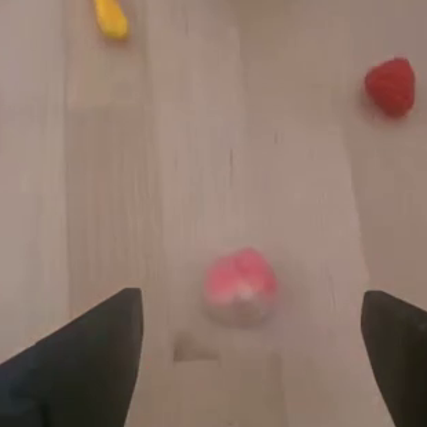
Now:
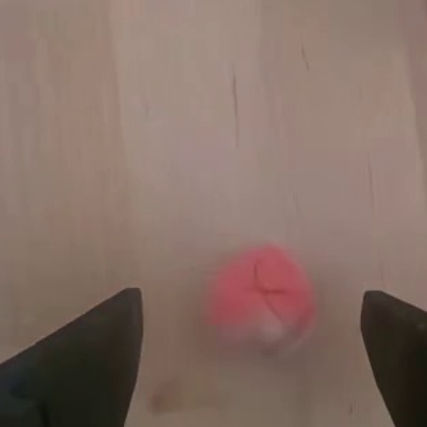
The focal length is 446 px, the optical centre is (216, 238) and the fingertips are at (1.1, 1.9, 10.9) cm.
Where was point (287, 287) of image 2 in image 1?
[259, 275]
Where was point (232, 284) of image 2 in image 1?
[224, 274]
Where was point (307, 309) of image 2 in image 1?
[273, 290]
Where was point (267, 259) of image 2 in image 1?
[248, 257]
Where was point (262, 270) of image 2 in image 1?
[244, 264]
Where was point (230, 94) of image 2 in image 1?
[228, 159]
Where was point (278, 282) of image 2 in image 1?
[254, 271]
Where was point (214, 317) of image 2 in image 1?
[213, 295]
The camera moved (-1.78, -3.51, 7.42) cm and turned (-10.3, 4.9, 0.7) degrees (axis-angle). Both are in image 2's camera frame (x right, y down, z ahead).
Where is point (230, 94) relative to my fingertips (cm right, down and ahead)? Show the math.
Match in image 1: (228, 159)
Lens distortion: small
With the camera's turn undone = (228, 159) rotated by (10.3, -4.9, -0.7) degrees = (188, 72)
Disparity in x = 188 - 230 = -42 px
Pixels from centre = 188 - 216 = -28 px
Depth = (focal length · move right - pixels from centre · move ahead) / disparity = (446 · (-1.78) - (-28) · 7.42) / (-42) = (-793.88 - (-207.76)) / (-42) = -586.12 / (-42) = 14.0 cm
Right of the camera = (x - centre x) · depth / focal length = (230 - 216) · 14.0 / 446 = 0.4 cm
Down from the camera = (y - centre y) · depth / focal length = (94 - 238) · 14.0 / 446 = -4.5 cm
From the fingertips = (right, down, depth) - fingertips = (0.4, -4.5, 14.0) - (1.1, 1.9, 10.9) = (-0.7, -6.4, 3.1) cm
Is that point where the fingertips would close? no
